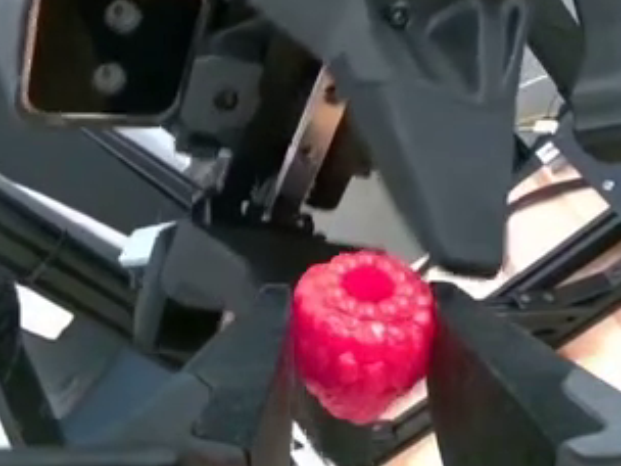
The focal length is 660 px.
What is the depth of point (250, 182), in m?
0.18
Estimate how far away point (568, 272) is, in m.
0.56
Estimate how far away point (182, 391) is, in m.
0.07
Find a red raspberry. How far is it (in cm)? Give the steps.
Location: (360, 334)
Opposite edges: (363, 250), (363, 424)
Size in pixels = 424 - 250 = 174 px
True size ~ 2.7 cm
Depth = focal length * true size / size in pixels = 660 * 2.7 / 174 = 10.2 cm
